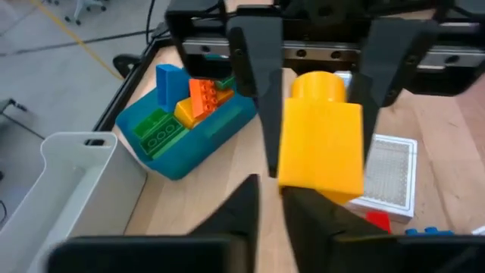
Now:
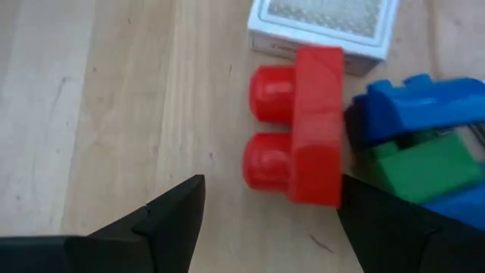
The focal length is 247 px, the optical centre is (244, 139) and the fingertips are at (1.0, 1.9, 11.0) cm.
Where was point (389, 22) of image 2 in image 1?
[411, 198]
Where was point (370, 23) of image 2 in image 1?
[401, 199]
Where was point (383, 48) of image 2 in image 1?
[411, 211]
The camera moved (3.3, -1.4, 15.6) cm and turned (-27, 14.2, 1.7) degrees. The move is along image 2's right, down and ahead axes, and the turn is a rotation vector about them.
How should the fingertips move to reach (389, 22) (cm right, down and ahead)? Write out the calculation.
Match in image 1: (411, 198)
Lens distortion: small
Corrected for the turn = (411, 198) rotated by (27, -14.2, -1.7) degrees = (333, 75)
Shift in x = 333 − 389 = -56 px
Pixels from centre = 333 − 244 = 89 px
Depth = (focal length × move right − pixels from centre × move ahead) ÷ shift = (247 × 3.3 − 89 × 15.6) ÷ (-56) = (815.1 − 1388.4) ÷ (-56) = -573.3 ÷ (-56) = 10.2 cm
Right of the camera = (x − centre x) × depth ÷ focal length = (389 − 244) × 10.2 ÷ 247 = 6.0 cm
Down from the camera = (y − centre y) × depth ÷ focal length = (22 − 139) × 10.2 ÷ 247 = -4.8 cm
From the fingertips = (right, down, depth) − fingertips = (6.0, -4.8, 10.2) − (1.0, 1.9, 11.0) = (5.0, -6.7, -0.8) cm
Between the fingers? no
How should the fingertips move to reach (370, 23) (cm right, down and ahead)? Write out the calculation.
Match in image 1: (401, 199)
Lens distortion: small
Corrected for the turn = (401, 199) rotated by (27, -14.2, -1.7) degrees = (325, 76)
Shift in y = 76 − 23 = 53 px
Pixels from centre = 76 − 139 = -63 px
Depth = (focal length × move down − pixels from centre × move ahead) ÷ shift = (247 × (-1.4) − (-63) × 15.6) ÷ 53 = (-345.8 − (-982.8)) ÷ 53 = 637 ÷ 53 = 12.0 cm
Right of the camera = (x − centre x) × depth ÷ focal length = (370 − 244) × 12.0 ÷ 247 = 6.1 cm
Down from the camera = (y − centre y) × depth ÷ focal length = (23 − 139) × 12.0 ÷ 247 = -5.6 cm
From the fingertips = (right, down, depth) − fingertips = (6.1, -5.6, 12.0) − (1.0, 1.9, 11.0) = (5.1, -7.5, 1.0) cm
Between the fingers? no
